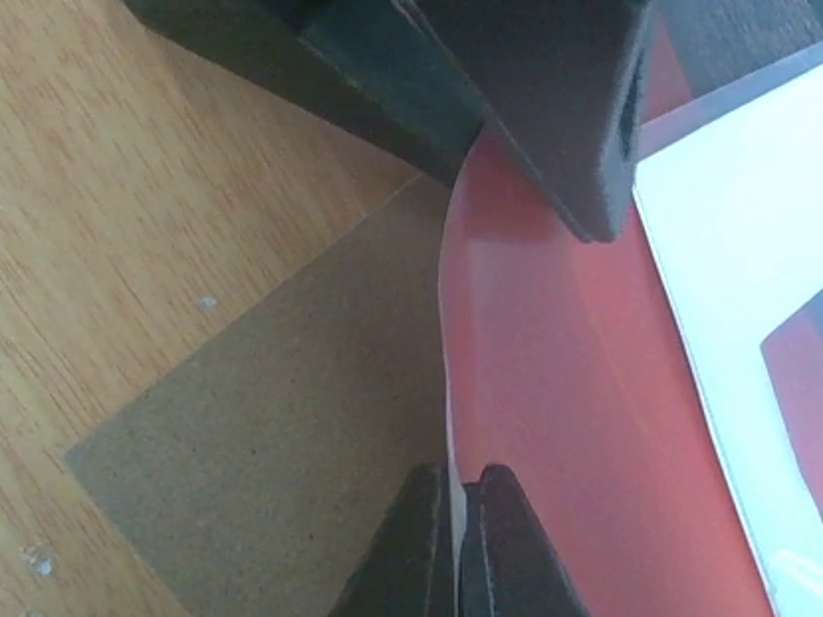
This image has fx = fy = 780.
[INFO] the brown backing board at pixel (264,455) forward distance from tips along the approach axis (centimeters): 3.1
